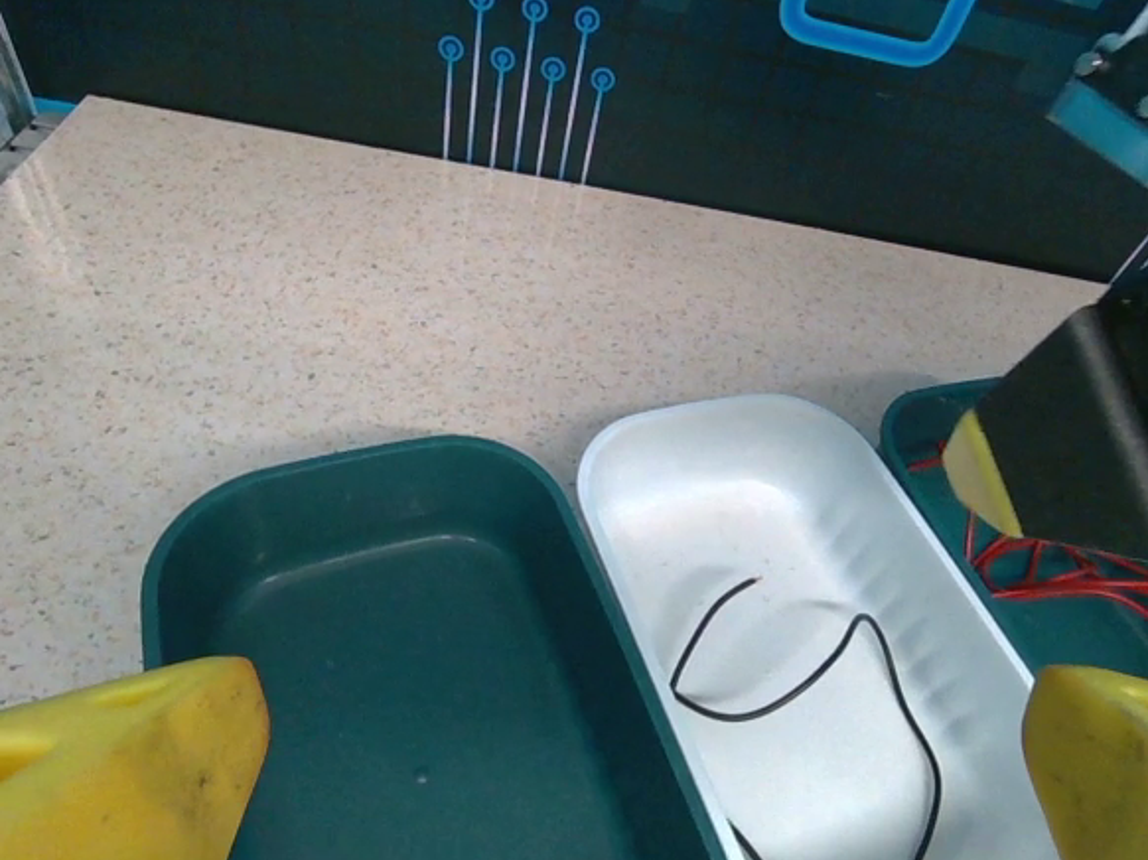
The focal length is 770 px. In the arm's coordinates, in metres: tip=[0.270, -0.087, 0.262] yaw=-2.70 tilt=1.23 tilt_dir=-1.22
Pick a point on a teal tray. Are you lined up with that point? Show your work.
Teal tray: pixel (476, 744)
Spot straight below the gripper: below the picture
Gap right in the picture ≈ -0.011 m
Gap up in the picture ≈ 0.079 m
Picture right, in the arm's axes = (cos(yaw), sin(yaw)) = (cos(-2.70), sin(-2.70)) = (-0.904, -0.427)
Picture up, in the arm's axes = (-sin(yaw), cos(yaw)) = (0.427, -0.904)
Move = gap right × picture right + gap up × picture up = -0.011 × (-0.904, -0.427) + 0.079 × (0.427, -0.904) = (0.044, -0.067) m
New position = tip + move = (0.270, -0.087) + (0.044, -0.067) = (0.314, -0.154) m
Length of the move = √(0.044² + (-0.067)²) = 0.080 m
Lined up (within 0.02 m)? 0.080 ≥ 0.02, so no
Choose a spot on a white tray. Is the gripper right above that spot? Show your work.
White tray: pixel (713, 494)
Spot straight below the gripper: below the picture
Gap right in the picture ≈ 0.098 m
Gap up in the picture ≈ 0.226 m
Picture right, in the arm's axes = (cos(yaw), sin(yaw)) = (cos(-2.70), sin(-2.70)) = (-0.904, -0.427)
Picture up, in the arm's axes = (-sin(yaw), cos(yaw)) = (0.427, -0.904)
Move = gap right × picture right + gap up × picture up = 0.098 × (-0.904, -0.427) + 0.226 × (0.427, -0.904) = (0.008, -0.246) m
New position = tip + move = (0.270, -0.087) + (0.008, -0.246) = (0.278, -0.333) m
Length of the move = √(0.008² + (-0.246)²) = 0.246 m
Lined up (within 0.02 m)? 0.246 ≥ 0.02, so no
